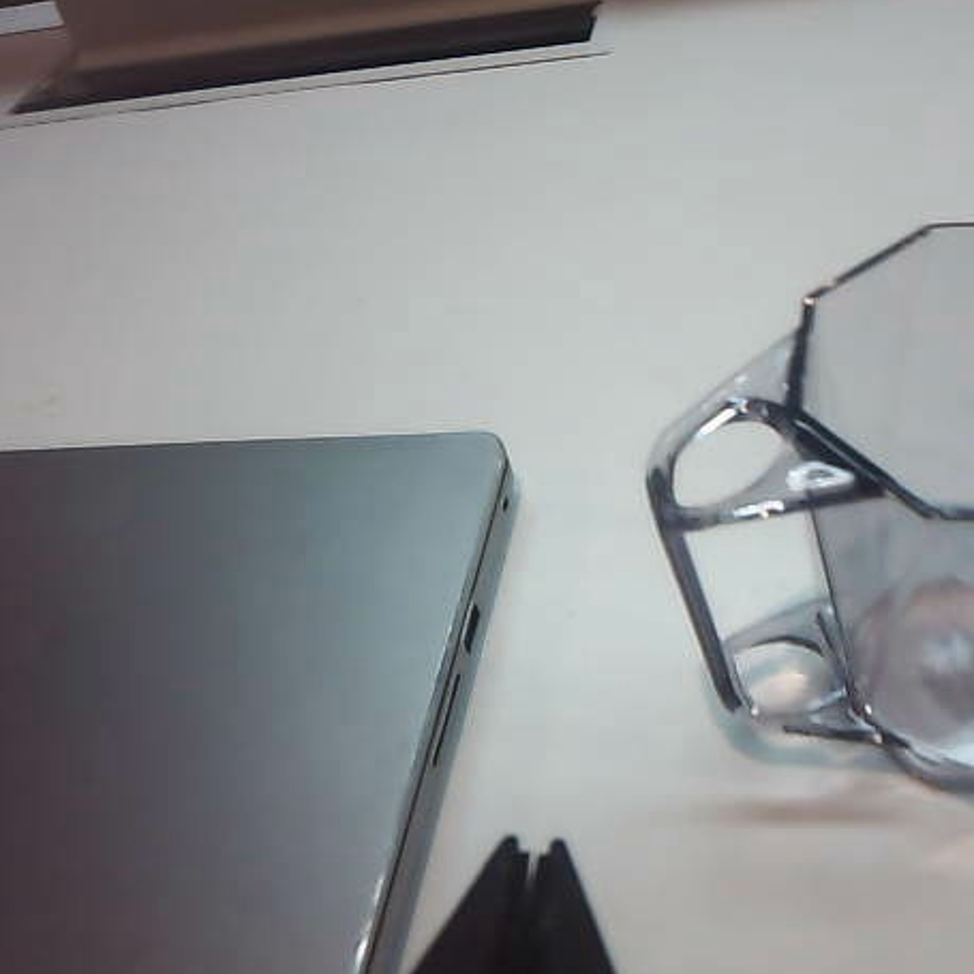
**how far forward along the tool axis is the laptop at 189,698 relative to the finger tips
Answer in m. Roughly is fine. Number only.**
0.12

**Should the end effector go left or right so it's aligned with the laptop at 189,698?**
left

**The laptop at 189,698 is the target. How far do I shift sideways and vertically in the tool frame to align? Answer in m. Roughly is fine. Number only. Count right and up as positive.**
(-0.11, -0.09)

